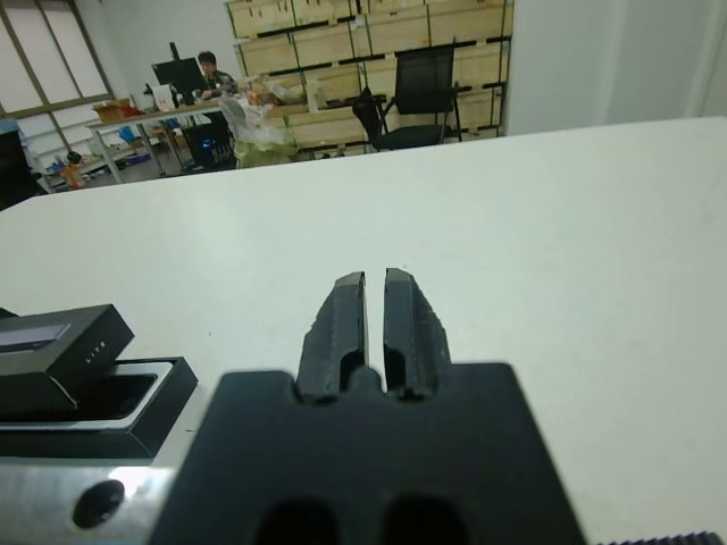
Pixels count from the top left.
Can you tell how far the lid at pixel 51,352 is from the camera? around 15.4 centimeters
Can you tell how far the spot at pixel 493,260 is from the camera? around 27.1 centimeters
Can you tell how far the spot at pixel 252,336 is from the camera? around 23.0 centimeters
Can you tell how far the spot at pixel 512,170 is from the camera? around 44.0 centimeters
